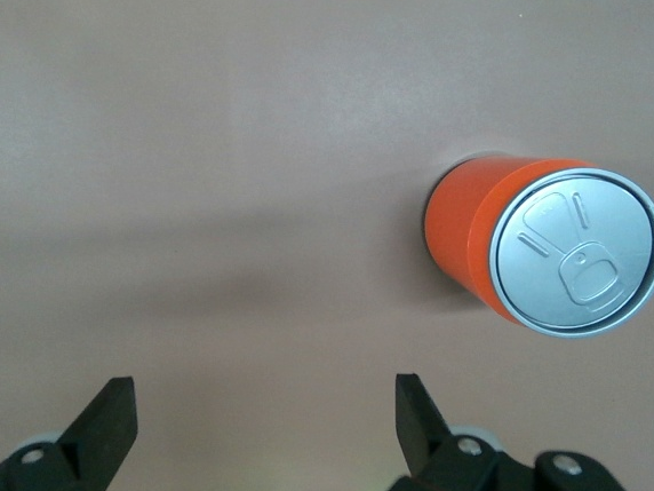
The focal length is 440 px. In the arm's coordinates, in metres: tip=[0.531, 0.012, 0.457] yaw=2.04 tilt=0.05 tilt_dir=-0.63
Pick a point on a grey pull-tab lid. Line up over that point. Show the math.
Grey pull-tab lid: at (575, 240)
Where the gripper would land: (300, 216)
Gap right in the picture ≈ 0.264 m
Gap up in the picture ≈ 0.001 m
Picture right, in the arm's axes = (cos(yaw), sin(yaw)) = (cos(2.04), sin(2.04)) = (-0.452, 0.892)
Picture up, in the arm's axes = (-sin(yaw), cos(yaw)) = (-0.892, -0.452)
Move = gap right × picture right + gap up × picture up = 0.264 × (-0.452, 0.892) + 0.001 × (-0.892, -0.452) = (-0.120, 0.235) m
New position = tip + move = (0.531, 0.012) + (-0.120, 0.235) = (0.411, 0.247) m
Distance to move = √((-0.120)² + 0.235²) = 0.264 m
Already lined up (within 0.02 m)? 0.264 ≥ 0.02, so no
